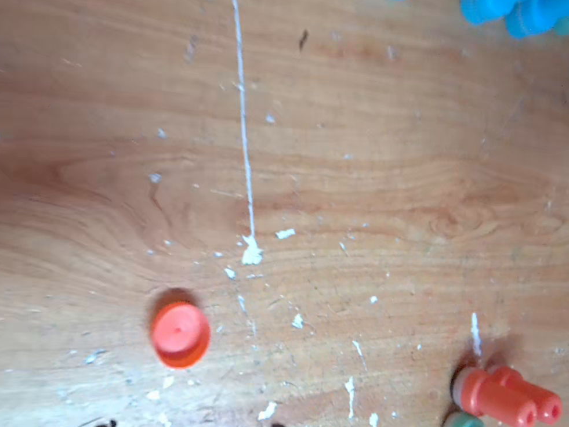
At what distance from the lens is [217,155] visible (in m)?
0.177

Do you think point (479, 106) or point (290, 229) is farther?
point (479, 106)

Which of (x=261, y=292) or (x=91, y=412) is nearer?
(x=91, y=412)

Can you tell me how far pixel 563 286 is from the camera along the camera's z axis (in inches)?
13.43

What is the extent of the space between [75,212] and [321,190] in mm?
123

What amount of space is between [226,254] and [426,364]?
0.151 metres

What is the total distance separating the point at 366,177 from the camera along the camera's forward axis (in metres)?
0.229

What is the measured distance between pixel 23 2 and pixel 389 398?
0.262m

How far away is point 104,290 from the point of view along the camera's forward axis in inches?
5.90

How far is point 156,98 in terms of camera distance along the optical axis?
16.0 centimetres

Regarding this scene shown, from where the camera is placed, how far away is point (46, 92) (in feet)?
0.440

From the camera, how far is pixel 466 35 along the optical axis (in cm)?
26.9

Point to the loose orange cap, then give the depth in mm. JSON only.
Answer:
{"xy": [178, 336], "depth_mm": 167}

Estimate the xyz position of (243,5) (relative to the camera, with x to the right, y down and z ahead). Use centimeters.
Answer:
(-2.0, -8.9, 18.2)

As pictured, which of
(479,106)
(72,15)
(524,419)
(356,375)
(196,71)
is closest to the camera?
(72,15)

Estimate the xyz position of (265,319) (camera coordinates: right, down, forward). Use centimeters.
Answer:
(-1.0, 4.9, 19.6)

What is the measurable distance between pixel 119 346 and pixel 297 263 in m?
0.095

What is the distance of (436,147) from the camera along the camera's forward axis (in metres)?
0.259
